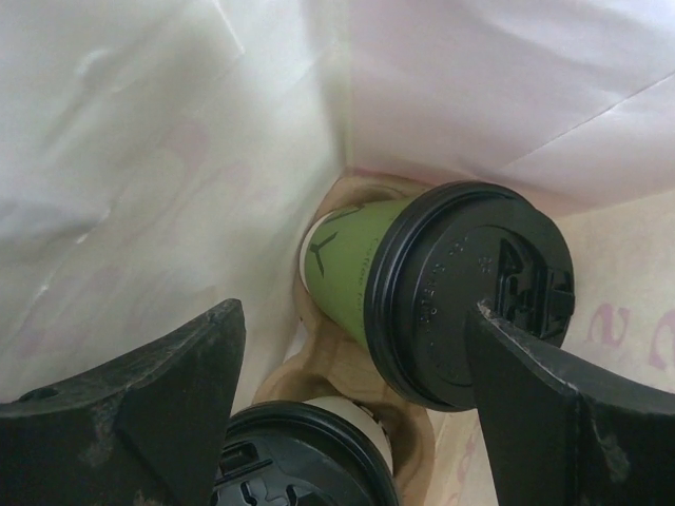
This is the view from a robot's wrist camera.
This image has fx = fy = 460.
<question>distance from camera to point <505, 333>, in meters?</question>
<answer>0.111 m</answer>
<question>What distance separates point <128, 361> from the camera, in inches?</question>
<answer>3.8 in</answer>
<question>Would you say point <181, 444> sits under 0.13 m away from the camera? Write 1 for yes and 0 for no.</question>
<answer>1</answer>
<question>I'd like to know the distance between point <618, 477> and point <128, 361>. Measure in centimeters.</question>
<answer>9.1 cm</answer>
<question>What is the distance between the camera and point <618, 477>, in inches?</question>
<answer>2.3 in</answer>
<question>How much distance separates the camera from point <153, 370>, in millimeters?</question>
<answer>91 mm</answer>
